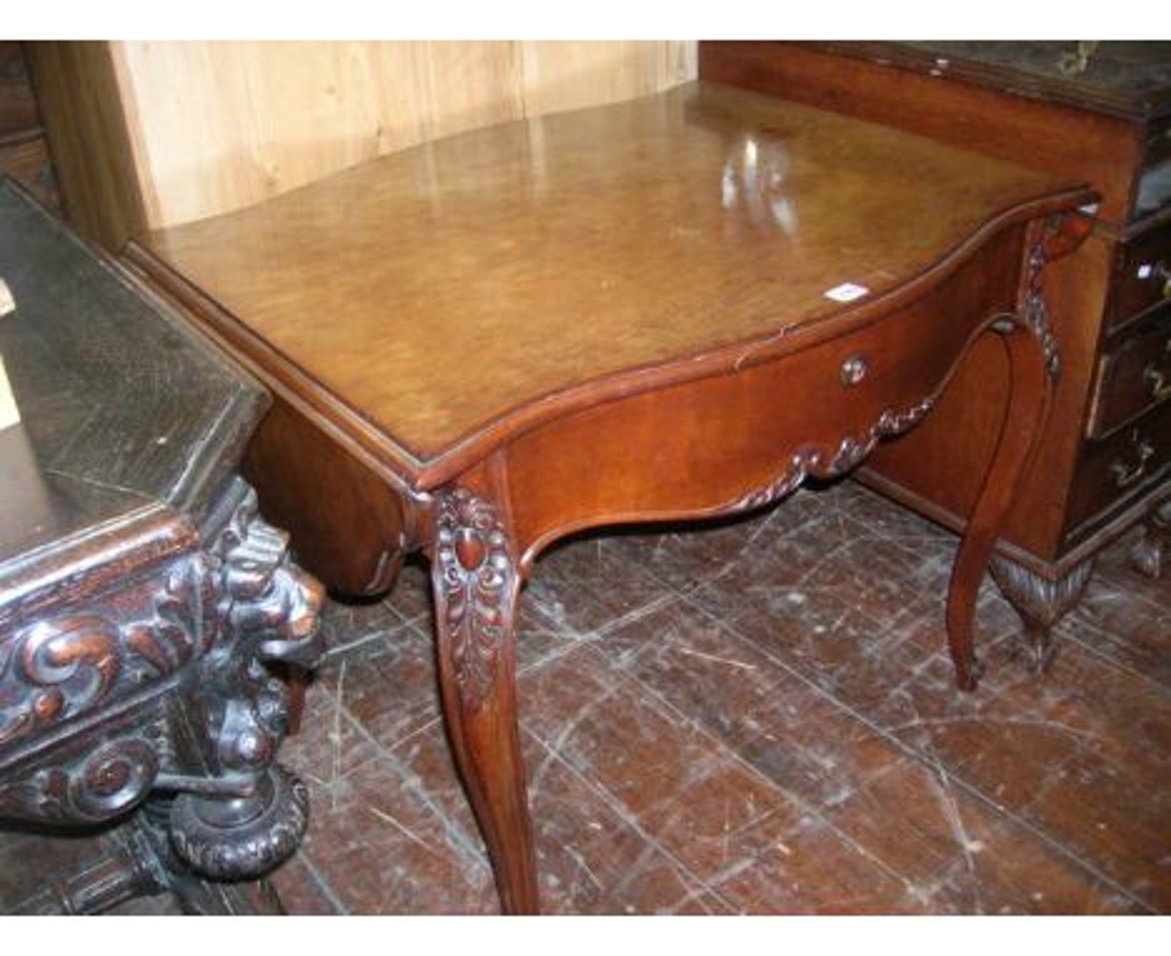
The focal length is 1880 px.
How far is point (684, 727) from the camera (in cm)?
276.6
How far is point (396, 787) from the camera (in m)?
2.696
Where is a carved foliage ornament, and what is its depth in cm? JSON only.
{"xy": [474, 589], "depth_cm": 195.4}
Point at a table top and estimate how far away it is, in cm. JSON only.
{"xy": [584, 249], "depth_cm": 221.3}
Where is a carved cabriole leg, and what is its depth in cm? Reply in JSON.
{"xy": [1012, 441], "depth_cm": 257.5}
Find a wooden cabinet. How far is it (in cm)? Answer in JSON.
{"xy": [291, 111], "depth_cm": 242.0}
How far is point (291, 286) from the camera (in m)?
2.150
